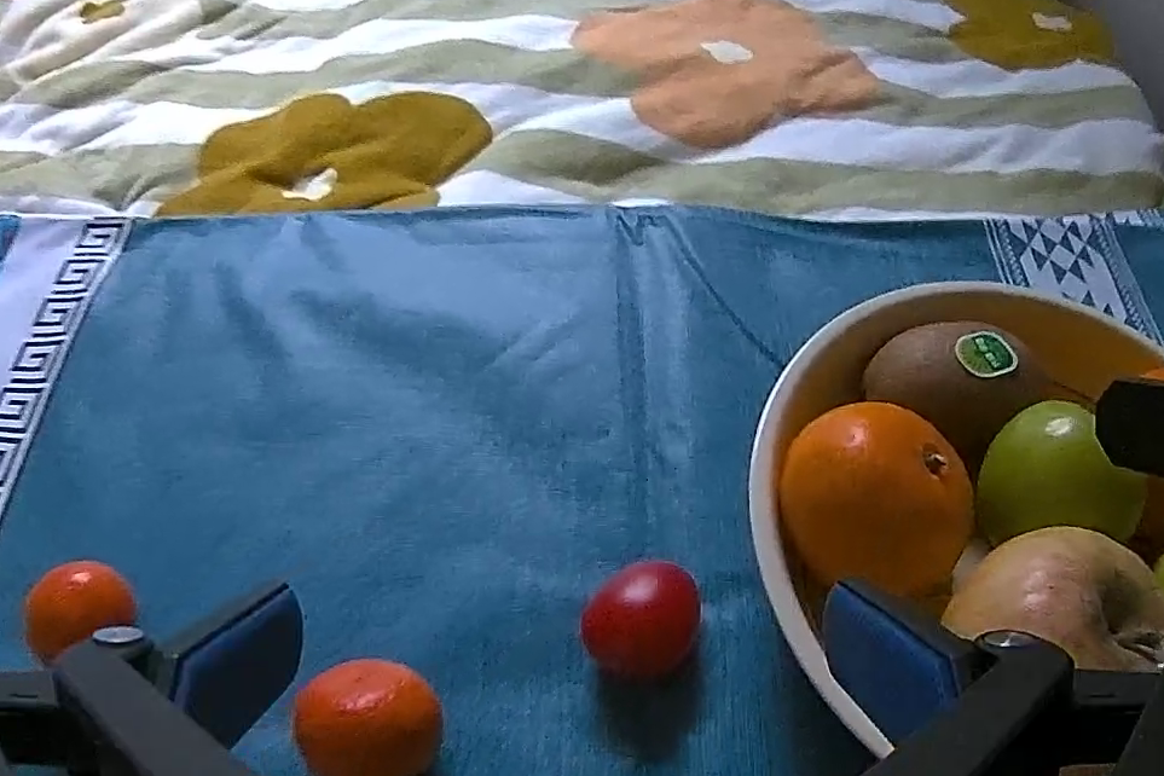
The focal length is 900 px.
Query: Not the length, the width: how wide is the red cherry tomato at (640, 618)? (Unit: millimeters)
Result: Approx. 33 mm
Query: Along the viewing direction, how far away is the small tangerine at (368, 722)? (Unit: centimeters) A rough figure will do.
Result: Approx. 21 cm
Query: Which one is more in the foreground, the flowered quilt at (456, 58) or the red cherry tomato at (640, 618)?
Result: The red cherry tomato
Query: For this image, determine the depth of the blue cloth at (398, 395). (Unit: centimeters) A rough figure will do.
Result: Approx. 31 cm
